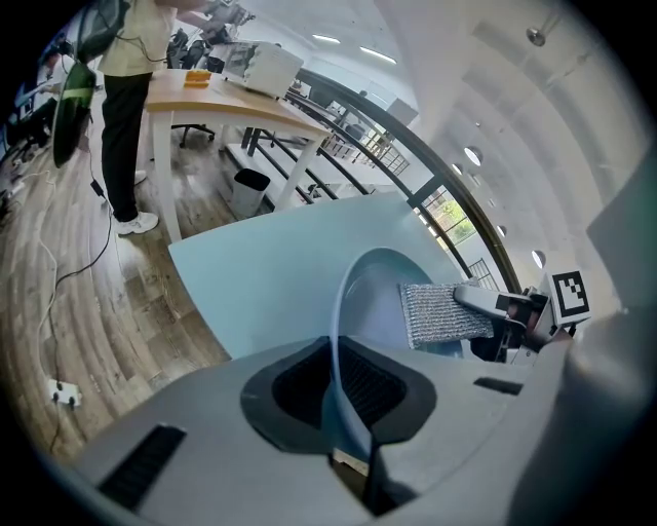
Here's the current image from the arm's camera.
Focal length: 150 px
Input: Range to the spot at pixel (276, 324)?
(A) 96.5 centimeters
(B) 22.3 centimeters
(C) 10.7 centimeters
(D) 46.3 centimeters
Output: (C)
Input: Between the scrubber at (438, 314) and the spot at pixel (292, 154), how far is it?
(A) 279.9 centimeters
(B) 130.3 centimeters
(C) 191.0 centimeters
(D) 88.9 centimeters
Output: (B)
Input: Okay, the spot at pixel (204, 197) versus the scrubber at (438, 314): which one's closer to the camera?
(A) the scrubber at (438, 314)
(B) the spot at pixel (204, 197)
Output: (A)
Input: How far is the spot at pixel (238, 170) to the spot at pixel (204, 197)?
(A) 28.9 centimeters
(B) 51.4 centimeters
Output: (B)
